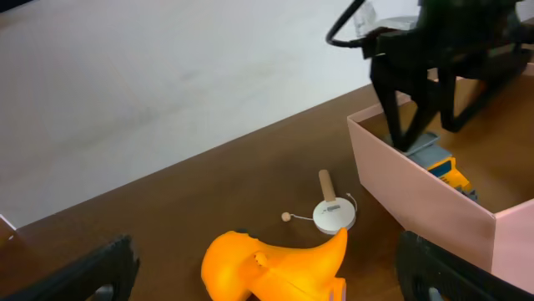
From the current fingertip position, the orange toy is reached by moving 1.5 cm to the right, 11.2 cm down and 8.0 cm forward.
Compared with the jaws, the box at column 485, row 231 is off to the right.
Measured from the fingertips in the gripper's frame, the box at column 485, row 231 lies 13.6 cm to the right, 4.6 cm down and 5.8 cm forward.
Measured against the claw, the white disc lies right.
